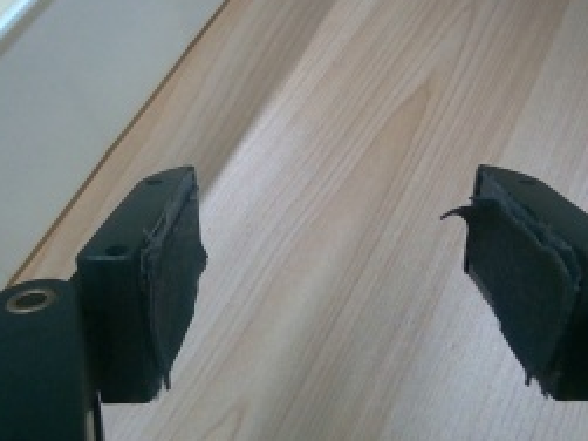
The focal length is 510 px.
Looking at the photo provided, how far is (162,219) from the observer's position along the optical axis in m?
0.09

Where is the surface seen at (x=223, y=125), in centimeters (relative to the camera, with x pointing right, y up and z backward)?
(-2.8, 3.8, -20.4)

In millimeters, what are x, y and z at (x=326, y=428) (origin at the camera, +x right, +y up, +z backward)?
(10, -65, -160)

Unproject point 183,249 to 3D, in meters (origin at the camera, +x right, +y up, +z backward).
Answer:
(-0.020, -0.005, -0.092)

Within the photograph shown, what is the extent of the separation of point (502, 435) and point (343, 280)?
0.07m

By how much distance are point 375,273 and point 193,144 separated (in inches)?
3.41

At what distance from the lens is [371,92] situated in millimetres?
208

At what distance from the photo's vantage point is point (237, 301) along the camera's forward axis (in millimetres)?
176

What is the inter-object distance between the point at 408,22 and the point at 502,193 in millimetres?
153

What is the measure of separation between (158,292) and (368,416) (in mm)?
106

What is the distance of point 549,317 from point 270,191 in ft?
0.41

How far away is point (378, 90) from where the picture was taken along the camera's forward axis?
8.20 inches

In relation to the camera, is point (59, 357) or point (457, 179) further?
point (457, 179)

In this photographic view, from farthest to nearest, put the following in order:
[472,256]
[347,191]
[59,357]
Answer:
[347,191] > [472,256] > [59,357]

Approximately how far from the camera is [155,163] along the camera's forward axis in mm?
198

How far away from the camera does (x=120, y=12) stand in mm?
162

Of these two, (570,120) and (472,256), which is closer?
(472,256)

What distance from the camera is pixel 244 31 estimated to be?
0.22 meters

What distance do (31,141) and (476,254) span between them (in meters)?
0.13

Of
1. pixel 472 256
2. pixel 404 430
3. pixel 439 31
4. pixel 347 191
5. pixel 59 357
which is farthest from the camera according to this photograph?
pixel 439 31

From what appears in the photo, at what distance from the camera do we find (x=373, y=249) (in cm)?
18.2

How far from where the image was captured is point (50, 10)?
13.4cm
